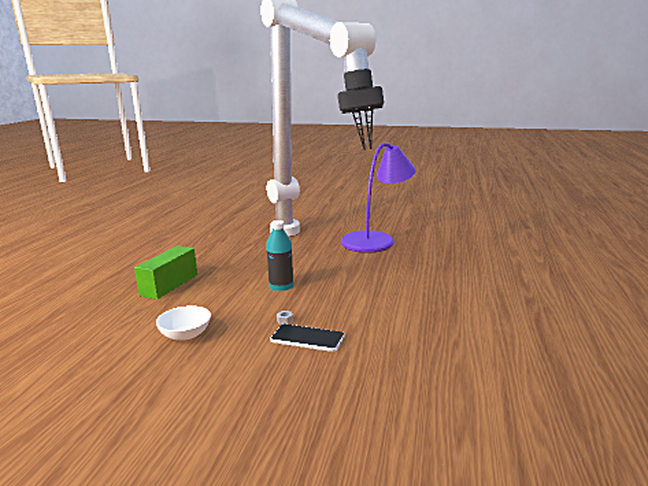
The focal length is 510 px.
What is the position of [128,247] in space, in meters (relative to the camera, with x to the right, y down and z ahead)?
(-0.604, 0.014, 1.619)

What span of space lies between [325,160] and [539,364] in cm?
206.3

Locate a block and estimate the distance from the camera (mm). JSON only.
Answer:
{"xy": [166, 271], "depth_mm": 1283}

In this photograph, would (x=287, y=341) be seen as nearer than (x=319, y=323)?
Yes

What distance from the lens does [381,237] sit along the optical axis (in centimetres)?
159.3

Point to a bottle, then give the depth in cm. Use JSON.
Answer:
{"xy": [280, 259], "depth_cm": 126.0}

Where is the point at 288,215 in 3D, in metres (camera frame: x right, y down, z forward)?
(-0.114, -0.088, 1.668)

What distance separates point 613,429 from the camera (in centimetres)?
77.5

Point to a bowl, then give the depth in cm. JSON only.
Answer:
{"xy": [182, 322], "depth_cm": 113.2}

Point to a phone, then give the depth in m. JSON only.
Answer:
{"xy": [307, 337], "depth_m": 1.057}

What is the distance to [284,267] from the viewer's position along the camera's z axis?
127.0 cm

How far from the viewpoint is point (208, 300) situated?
4.108 ft

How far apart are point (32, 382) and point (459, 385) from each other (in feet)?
2.547

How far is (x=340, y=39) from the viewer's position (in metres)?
1.176

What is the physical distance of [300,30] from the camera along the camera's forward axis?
134.5cm

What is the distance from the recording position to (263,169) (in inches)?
105.13

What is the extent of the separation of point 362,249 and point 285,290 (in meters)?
0.325

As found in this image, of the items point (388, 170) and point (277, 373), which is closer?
point (277, 373)

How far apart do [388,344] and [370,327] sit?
0.249 ft

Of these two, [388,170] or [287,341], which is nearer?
[287,341]

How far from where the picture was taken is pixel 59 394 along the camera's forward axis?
919 millimetres
